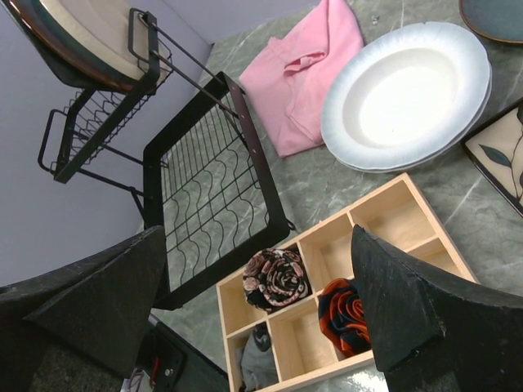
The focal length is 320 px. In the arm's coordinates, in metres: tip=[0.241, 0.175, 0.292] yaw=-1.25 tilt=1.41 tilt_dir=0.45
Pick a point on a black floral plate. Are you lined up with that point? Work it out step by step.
Black floral plate: at (493, 144)
Spot straight below the gripper: (432, 308)
Offset right in the picture ≈ 0.101 m
Offset up in the picture ≈ 0.159 m
Picture right, in the arm's axes = (cos(yaw), sin(yaw)) = (cos(-1.25), sin(-1.25)) = (0.315, -0.949)
Picture up, in the arm's axes = (-sin(yaw), cos(yaw)) = (0.949, 0.315)
Move = offset right * picture right + offset up * picture up = 0.101 * (0.315, -0.949) + 0.159 * (0.949, 0.315) = (0.183, -0.046) m
Goal = tip + move = (0.241, 0.175) + (0.183, -0.046) = (0.424, 0.129) m
Length of the move = sqrt(0.183^2 + (-0.046)^2) = 0.189 m
Lined up (within 0.02 m)? 0.189 >= 0.02, so no
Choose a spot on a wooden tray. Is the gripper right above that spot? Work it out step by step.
Wooden tray: at (395, 211)
Spot straight below the gripper: (432, 308)
Offset right in the picture ≈ -0.017 m
Offset up in the picture ≈ 0.116 m
Picture right, in the arm's axes = (cos(yaw), sin(yaw)) = (cos(-1.25), sin(-1.25)) = (0.315, -0.949)
Picture up, in the arm's axes = (-sin(yaw), cos(yaw)) = (0.949, 0.315)
Move = offset right * picture right + offset up * picture up = -0.017 * (0.315, -0.949) + 0.116 * (0.949, 0.315) = (0.105, 0.053) m
Goal = tip + move = (0.241, 0.175) + (0.105, 0.053) = (0.346, 0.228) m
Length of the move = sqrt(0.105^2 + 0.053^2) = 0.118 m
Lined up (within 0.02 m)? 0.118 >= 0.02, so no
